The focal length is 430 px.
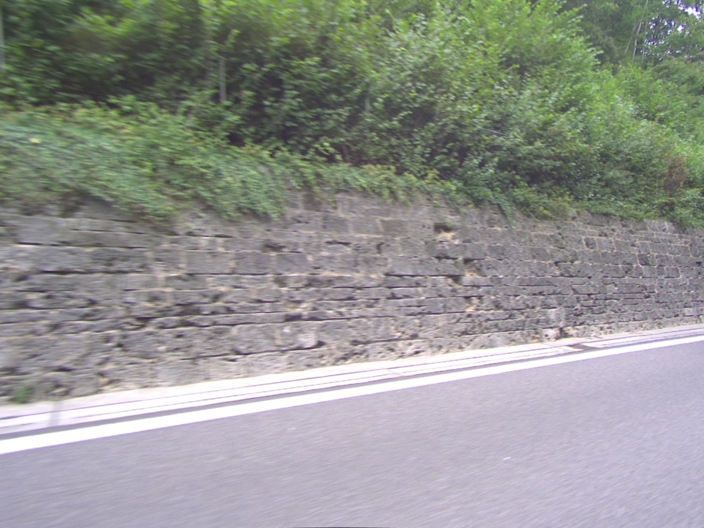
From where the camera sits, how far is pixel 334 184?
694 cm

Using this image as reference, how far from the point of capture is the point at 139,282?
5112mm

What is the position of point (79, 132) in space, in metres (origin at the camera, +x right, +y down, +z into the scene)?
(-3.27, -1.51, 5.14)

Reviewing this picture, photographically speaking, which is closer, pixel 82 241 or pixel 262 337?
pixel 82 241

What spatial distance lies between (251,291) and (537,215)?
6.84 m

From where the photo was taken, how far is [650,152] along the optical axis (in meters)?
12.7

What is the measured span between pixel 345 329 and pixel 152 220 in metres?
3.00

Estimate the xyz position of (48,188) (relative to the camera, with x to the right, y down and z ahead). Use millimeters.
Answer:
(-3467, -821, 4885)

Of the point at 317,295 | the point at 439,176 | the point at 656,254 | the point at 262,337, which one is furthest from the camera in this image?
the point at 656,254

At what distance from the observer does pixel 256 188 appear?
6.14 m

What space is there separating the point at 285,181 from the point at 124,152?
2.18 metres

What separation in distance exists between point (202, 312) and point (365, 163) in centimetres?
493

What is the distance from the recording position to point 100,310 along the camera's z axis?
4.84 meters

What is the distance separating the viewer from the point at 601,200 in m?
11.3

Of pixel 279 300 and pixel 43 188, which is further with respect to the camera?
pixel 279 300

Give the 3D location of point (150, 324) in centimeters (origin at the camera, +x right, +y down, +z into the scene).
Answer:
(-237, 68, 504)

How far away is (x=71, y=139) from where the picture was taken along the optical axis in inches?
198

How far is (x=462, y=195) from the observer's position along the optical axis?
8.51 metres

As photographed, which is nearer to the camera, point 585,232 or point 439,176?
point 439,176

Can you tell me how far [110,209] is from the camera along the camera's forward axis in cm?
514

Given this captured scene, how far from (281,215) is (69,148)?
270 cm

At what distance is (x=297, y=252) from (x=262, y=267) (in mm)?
590

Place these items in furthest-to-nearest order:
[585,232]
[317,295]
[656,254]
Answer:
[656,254] > [585,232] > [317,295]
